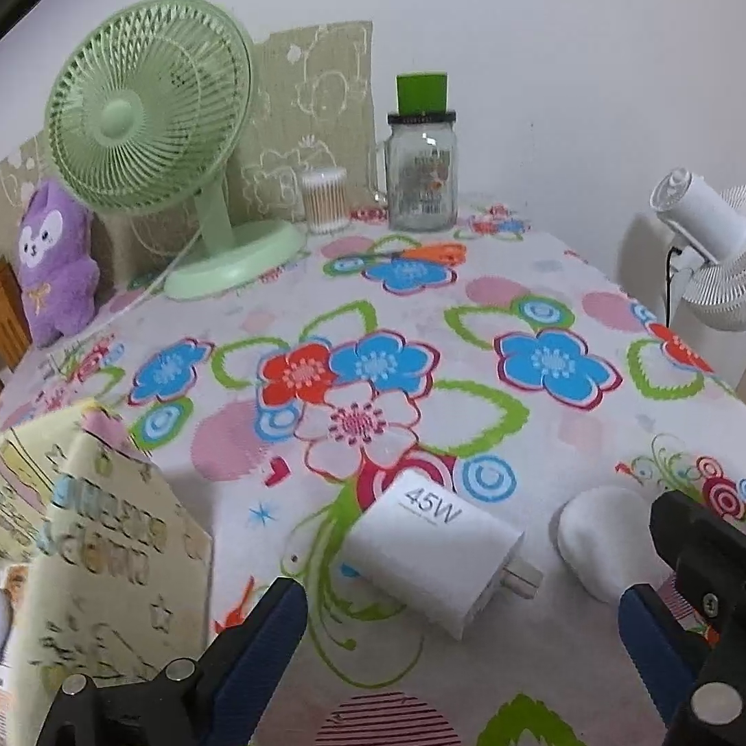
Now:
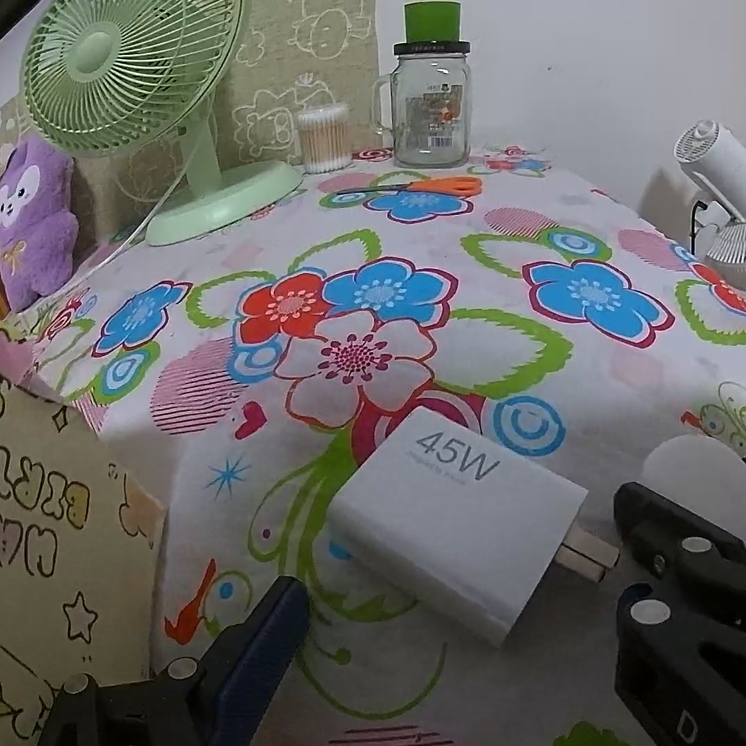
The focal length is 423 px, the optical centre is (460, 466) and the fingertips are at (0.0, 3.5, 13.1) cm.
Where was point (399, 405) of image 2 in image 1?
[391, 463]
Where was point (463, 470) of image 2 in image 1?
[436, 516]
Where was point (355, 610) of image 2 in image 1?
[359, 612]
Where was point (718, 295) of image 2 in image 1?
[668, 352]
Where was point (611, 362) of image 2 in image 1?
[559, 425]
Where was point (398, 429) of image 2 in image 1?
[391, 485]
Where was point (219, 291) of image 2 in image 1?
[240, 355]
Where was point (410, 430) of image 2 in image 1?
[399, 486]
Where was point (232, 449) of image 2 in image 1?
[263, 494]
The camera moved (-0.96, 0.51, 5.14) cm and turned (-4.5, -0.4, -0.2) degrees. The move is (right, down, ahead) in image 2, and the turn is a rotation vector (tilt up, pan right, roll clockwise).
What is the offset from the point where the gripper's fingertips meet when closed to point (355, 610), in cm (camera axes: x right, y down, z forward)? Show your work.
Match in image 1: (359, 612)
Lens distortion: too large to triangulate
Depth ≈ 11.4 cm
Right of the camera ≈ -3.0 cm
Down from the camera ≈ 4.1 cm
Offset = (right, down, depth) - fingertips = (-3.0, 4.1, 11.4) - (0.0, 3.5, 13.1) = (-3.0, 0.6, -1.7) cm
Would closing now pinch that exact spot? maybe
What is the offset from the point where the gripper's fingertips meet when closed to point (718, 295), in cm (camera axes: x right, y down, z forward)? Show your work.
Match in image 1: (668, 352)
Lens distortion: too large to triangulate
Depth ≈ 21.8 cm
Right of the camera ≈ 16.6 cm
Down from the camera ≈ -11.0 cm
Offset = (right, down, depth) - fingertips = (16.6, -11.0, 21.8) - (0.0, 3.5, 13.1) = (16.6, -14.5, 8.7) cm
Would closing now pinch that exact spot? no
